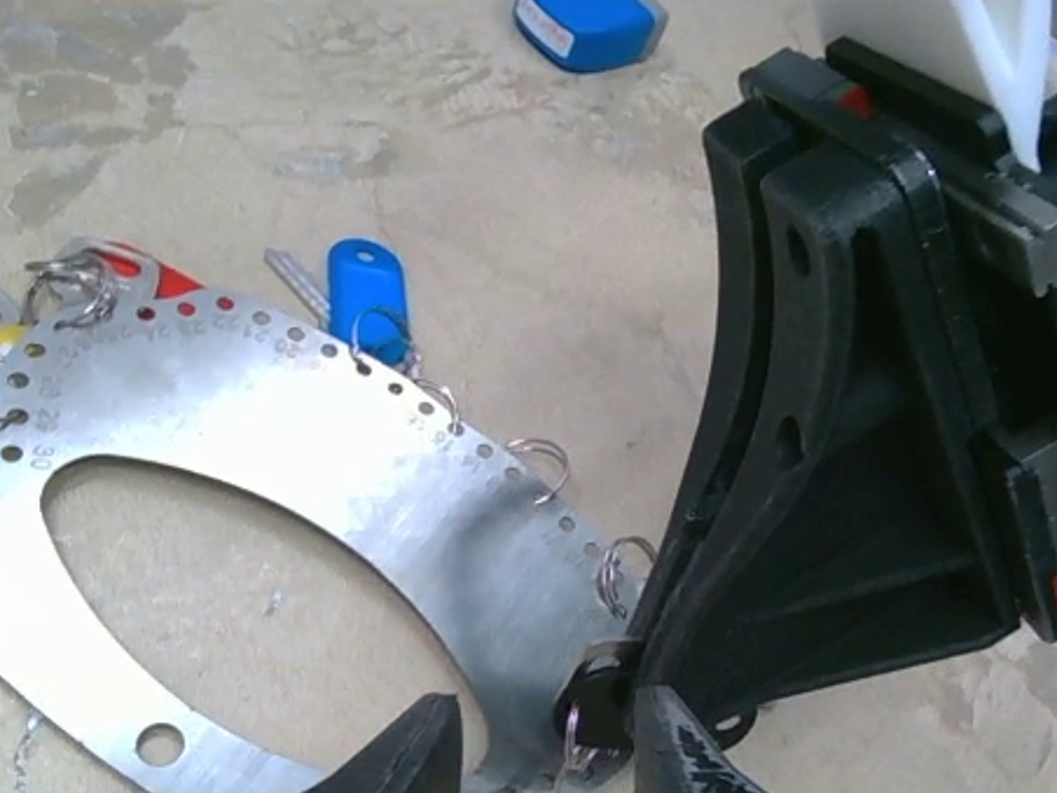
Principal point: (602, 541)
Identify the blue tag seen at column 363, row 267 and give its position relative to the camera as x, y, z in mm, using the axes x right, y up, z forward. -68, 78, 287
